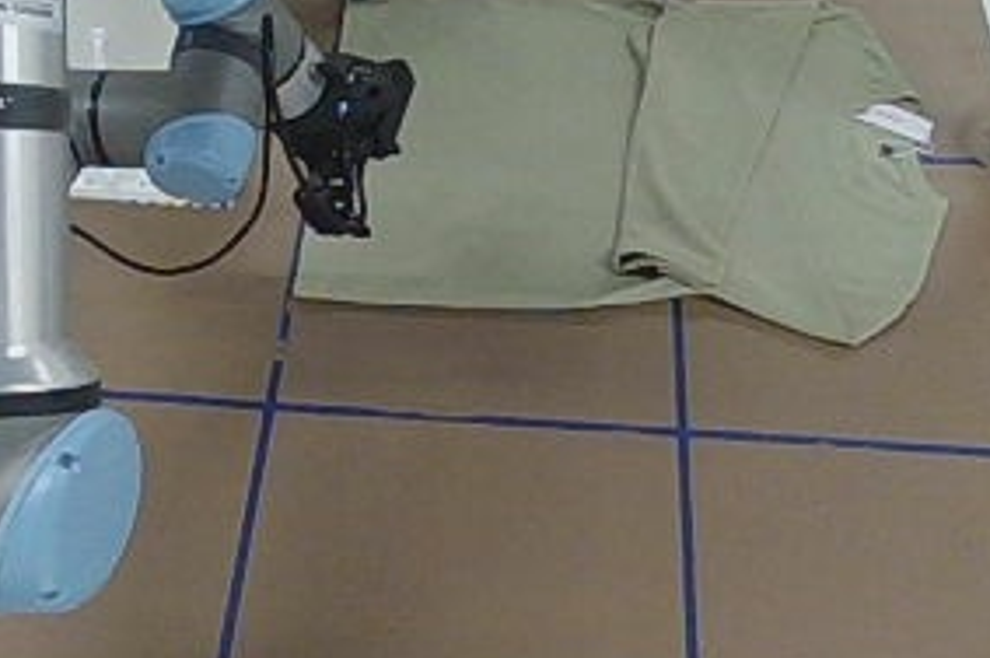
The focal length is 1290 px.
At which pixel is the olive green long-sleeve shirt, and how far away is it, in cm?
(767, 155), 145.3 cm
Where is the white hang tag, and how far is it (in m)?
(883, 113), 1.488 m
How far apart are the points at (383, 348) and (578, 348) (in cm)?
19.7
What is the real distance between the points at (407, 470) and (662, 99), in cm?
58.6
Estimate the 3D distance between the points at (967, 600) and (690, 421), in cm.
29.5
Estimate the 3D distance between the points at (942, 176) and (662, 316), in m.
0.395
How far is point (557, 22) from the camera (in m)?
1.585
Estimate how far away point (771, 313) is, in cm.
131.4
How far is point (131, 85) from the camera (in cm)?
97.6
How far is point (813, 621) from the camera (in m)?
1.121
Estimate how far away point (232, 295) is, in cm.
133.8
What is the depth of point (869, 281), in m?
1.336
